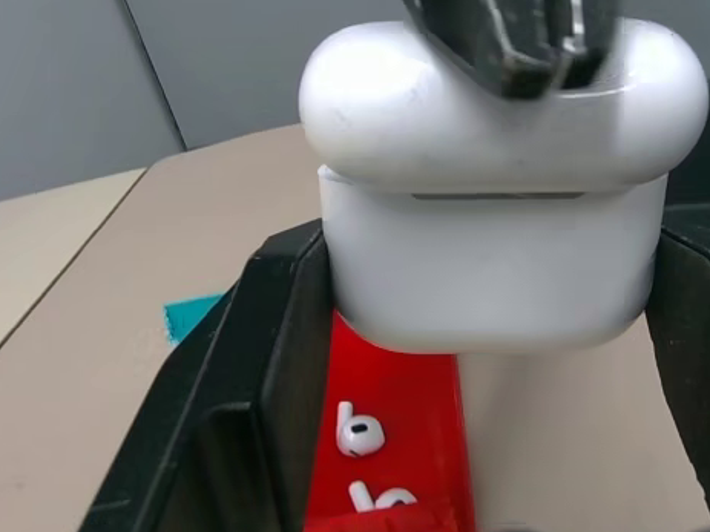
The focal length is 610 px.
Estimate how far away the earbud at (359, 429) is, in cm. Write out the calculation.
True span ≈ 1.8 cm
Edge pixels: (336, 429), (382, 429)
Span in the image = 382 − 336 = 46 px
Distance = focal length × true span / span in the image = 610 × 1.8 / 46 = 23.9 cm
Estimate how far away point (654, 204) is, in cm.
8.1
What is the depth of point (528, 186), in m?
0.073
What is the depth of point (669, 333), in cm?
8.4
